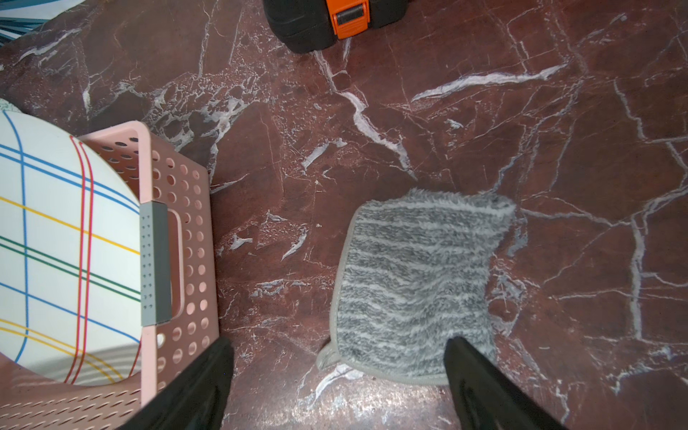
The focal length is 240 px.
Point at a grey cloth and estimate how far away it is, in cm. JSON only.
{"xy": [417, 282], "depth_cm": 16.4}
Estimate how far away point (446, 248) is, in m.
0.155
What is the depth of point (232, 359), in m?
0.099
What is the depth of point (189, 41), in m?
0.304
